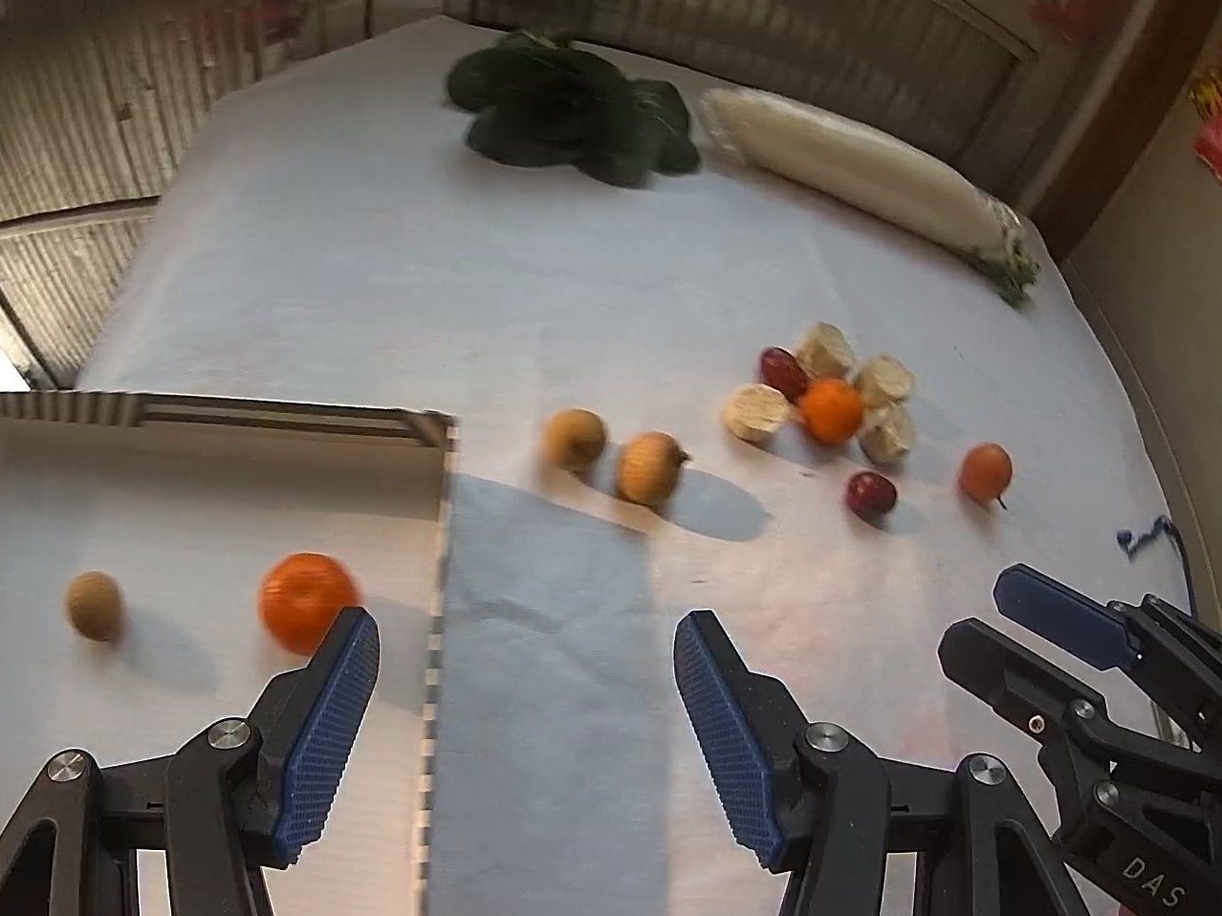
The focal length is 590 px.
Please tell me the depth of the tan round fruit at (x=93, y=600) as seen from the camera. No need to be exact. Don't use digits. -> one hundred sixty-four millimetres
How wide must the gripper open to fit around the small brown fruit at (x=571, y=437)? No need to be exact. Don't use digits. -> twenty-four millimetres
